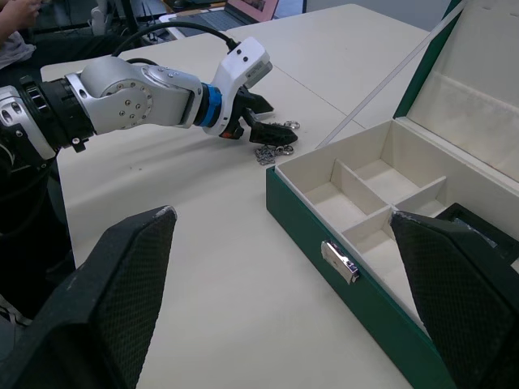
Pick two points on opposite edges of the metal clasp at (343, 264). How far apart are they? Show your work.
Real size ≈ 3.6 cm
Edges: (322, 243), (356, 278)
Size in pixels = √((356 - 322)² + (278 - 243)²) = 49 px
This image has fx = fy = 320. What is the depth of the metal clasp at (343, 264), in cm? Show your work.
Depth = focal length × real size / size in pixels = 320 × 3.6 / 49 = 23.5 cm
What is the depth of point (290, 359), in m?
0.235
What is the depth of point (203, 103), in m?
0.359
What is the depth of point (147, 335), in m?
0.076
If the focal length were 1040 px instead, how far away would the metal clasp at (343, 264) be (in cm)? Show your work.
Depth = focal length × real size / size in pixels = 1040 × 3.6 / 49 = 76.4 cm
